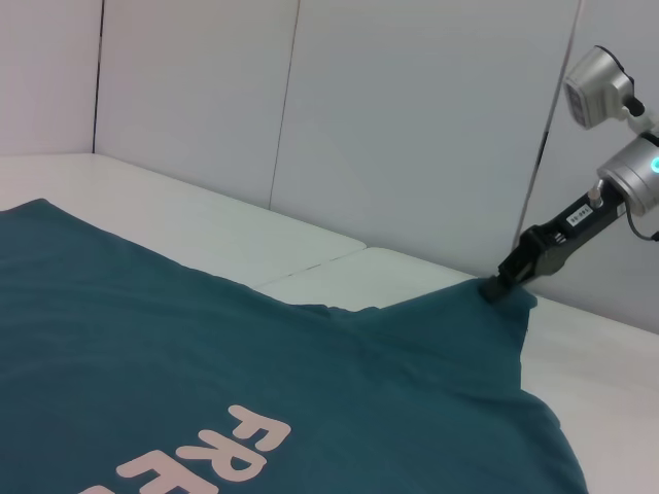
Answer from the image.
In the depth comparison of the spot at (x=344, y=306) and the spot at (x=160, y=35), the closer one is the spot at (x=344, y=306).
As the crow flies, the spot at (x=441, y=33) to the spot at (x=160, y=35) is 48.8 cm.
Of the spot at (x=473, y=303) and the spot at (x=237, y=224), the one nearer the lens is the spot at (x=473, y=303).
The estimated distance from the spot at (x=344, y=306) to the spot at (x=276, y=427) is 25.8 cm.
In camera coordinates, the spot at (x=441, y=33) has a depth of 84.4 cm.
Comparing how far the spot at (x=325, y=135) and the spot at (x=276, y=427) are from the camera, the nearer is the spot at (x=276, y=427).
